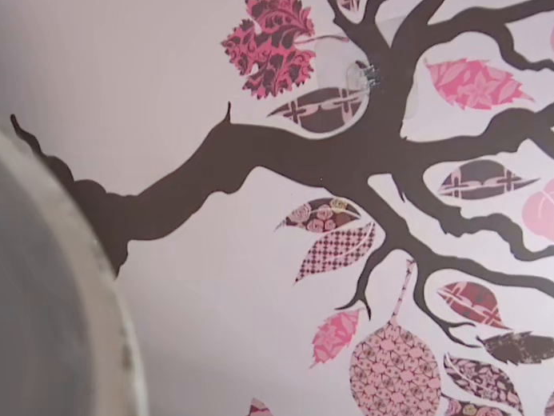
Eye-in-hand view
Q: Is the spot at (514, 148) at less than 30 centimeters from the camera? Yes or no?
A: No
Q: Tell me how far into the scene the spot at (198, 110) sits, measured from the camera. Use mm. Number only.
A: 539
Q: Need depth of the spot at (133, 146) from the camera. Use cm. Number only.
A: 55.1
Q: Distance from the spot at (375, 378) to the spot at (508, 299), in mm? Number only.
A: 145
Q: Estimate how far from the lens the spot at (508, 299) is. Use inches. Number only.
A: 23.1
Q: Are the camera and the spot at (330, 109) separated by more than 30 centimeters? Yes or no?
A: Yes
